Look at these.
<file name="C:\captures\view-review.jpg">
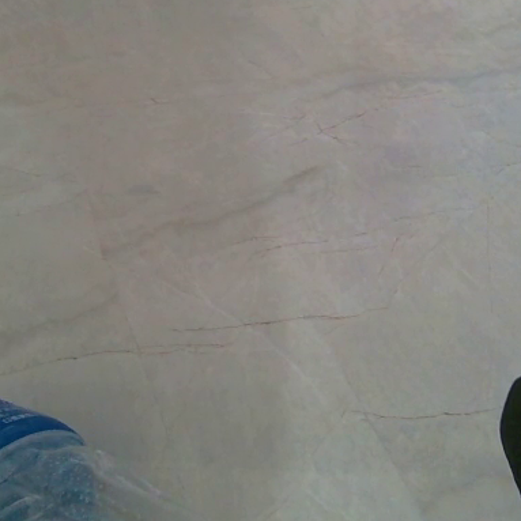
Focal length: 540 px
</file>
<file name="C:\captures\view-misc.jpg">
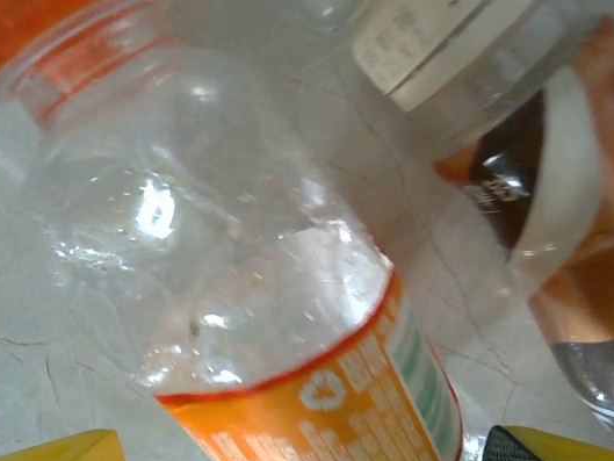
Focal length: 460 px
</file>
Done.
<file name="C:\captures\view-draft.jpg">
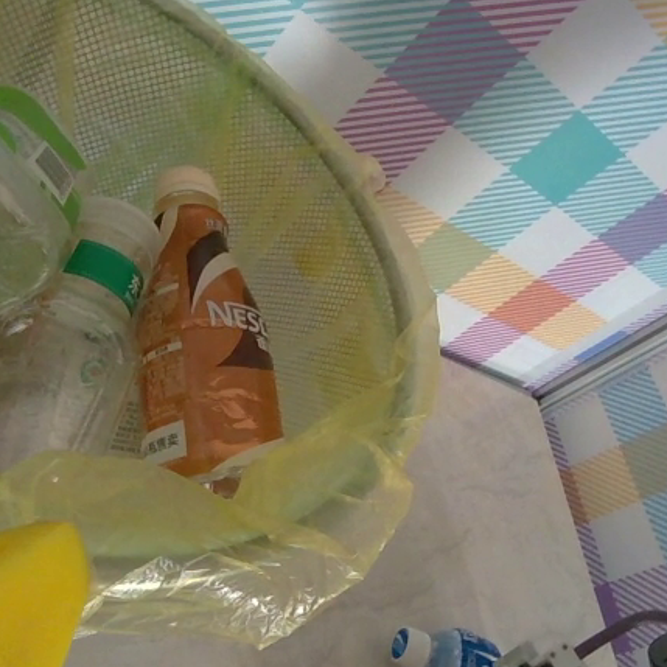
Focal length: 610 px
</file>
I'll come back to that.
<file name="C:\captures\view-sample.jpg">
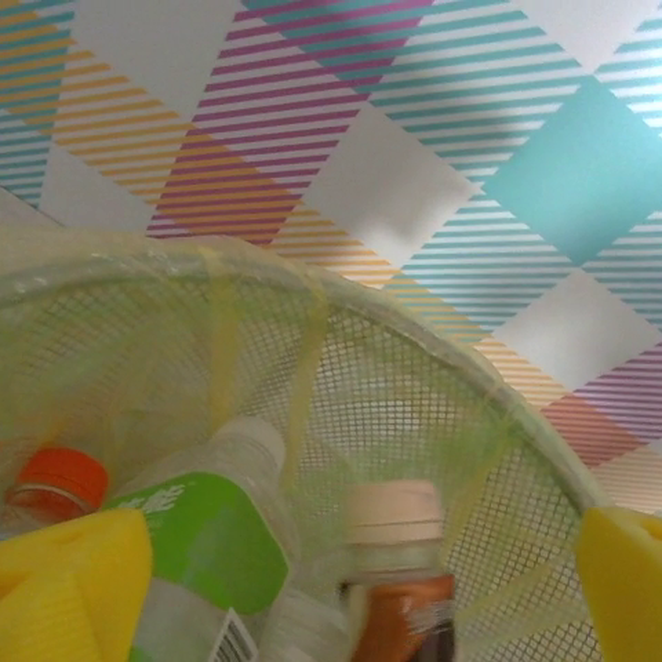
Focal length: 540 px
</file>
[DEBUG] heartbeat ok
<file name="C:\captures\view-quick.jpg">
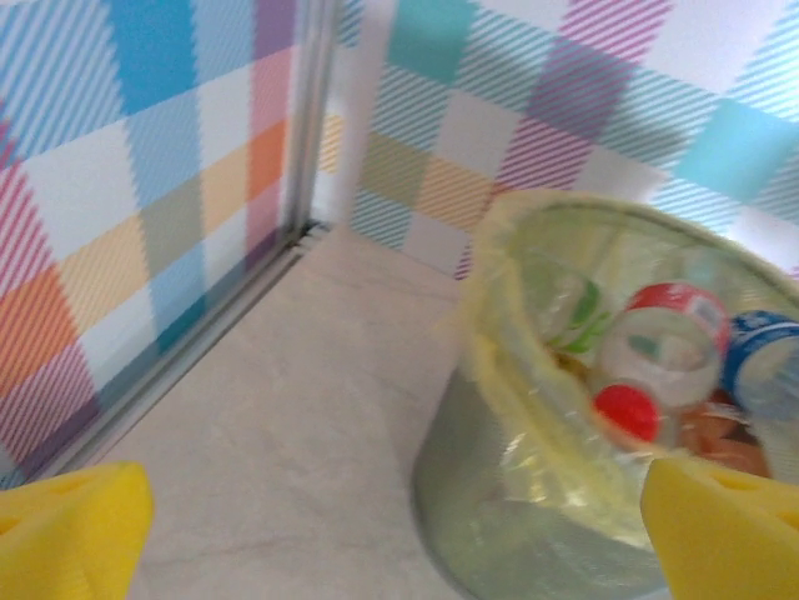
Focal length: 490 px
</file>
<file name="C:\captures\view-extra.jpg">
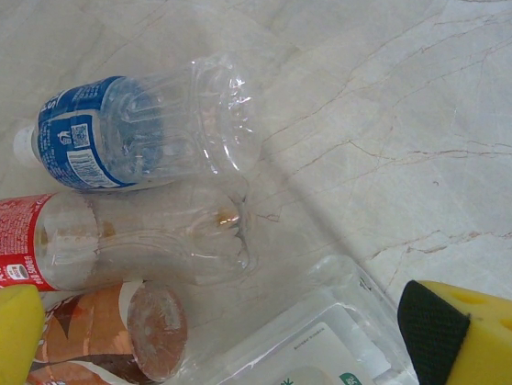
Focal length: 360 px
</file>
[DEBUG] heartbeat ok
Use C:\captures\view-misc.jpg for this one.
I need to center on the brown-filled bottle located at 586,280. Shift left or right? Right.
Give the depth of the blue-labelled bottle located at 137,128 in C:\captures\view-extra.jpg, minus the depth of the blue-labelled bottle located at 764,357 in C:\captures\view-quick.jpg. -5.0 inches.
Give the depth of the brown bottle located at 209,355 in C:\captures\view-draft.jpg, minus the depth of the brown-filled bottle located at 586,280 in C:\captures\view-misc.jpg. 6.4 inches.
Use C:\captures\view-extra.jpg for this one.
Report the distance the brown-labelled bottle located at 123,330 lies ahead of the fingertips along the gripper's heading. 2.4 inches.
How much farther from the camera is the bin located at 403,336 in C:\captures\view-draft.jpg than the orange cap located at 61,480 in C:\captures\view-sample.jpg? 3.0 inches.
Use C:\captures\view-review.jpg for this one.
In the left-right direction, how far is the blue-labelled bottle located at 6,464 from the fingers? 1.9 inches to the left.
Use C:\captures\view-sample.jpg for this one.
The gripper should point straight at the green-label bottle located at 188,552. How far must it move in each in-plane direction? 1.7 inches to the left, 1.4 inches down.
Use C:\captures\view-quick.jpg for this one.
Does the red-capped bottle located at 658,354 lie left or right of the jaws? Right.
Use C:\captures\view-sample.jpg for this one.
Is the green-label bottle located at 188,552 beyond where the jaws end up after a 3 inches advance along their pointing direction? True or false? False.
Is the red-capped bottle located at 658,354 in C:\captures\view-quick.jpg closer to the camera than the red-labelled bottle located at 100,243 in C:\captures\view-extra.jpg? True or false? False.
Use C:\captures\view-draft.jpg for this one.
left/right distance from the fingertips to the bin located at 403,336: 0.3 inches to the right.
